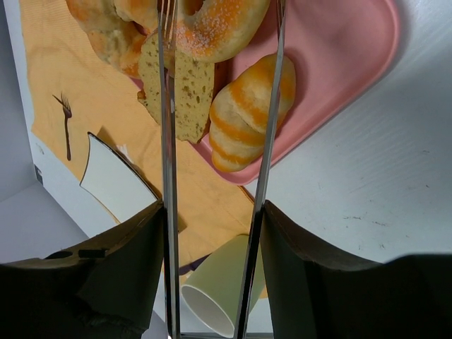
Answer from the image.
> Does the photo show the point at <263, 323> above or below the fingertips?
Below
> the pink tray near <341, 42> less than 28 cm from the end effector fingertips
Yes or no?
Yes
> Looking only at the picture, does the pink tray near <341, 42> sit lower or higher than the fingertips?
Higher
